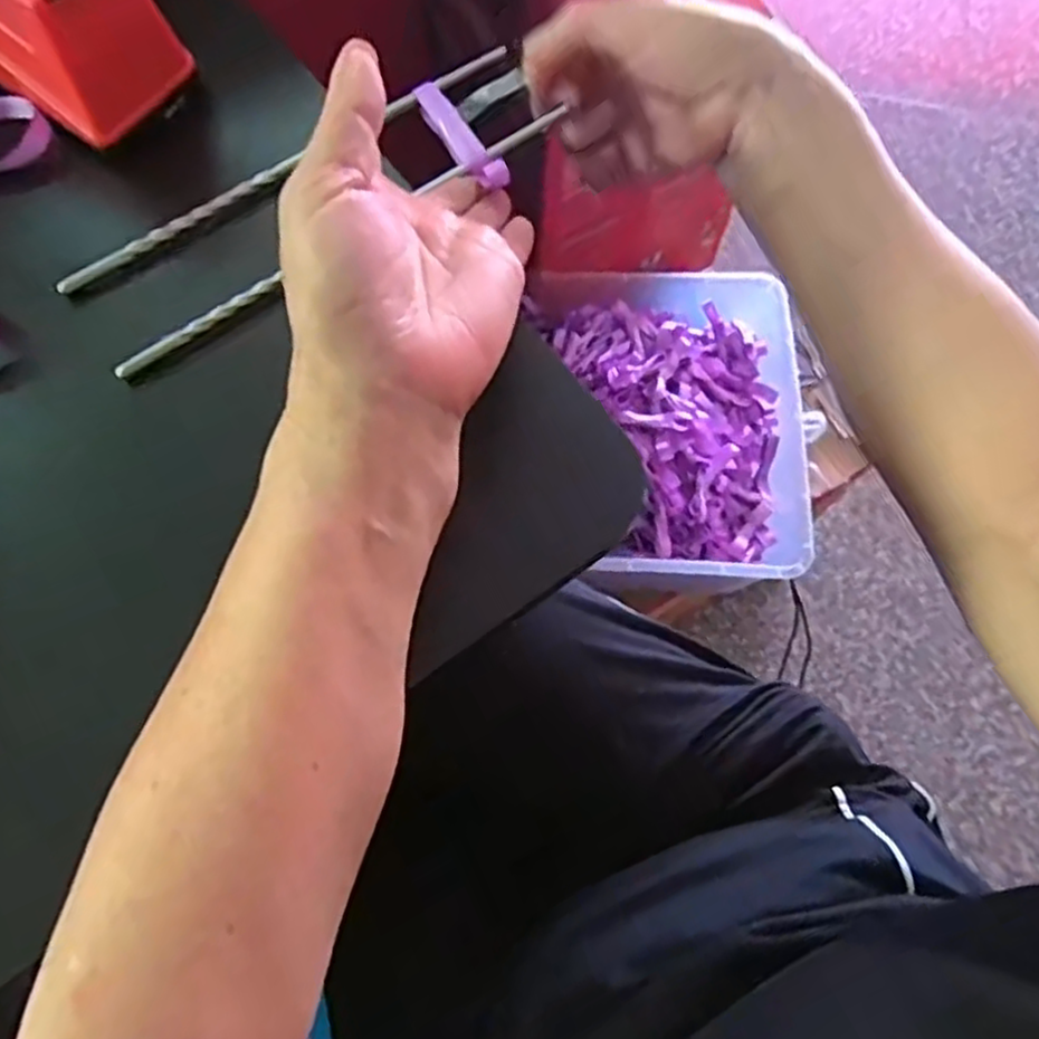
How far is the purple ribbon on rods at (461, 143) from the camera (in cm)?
34.9
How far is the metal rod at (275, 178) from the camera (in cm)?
34.9
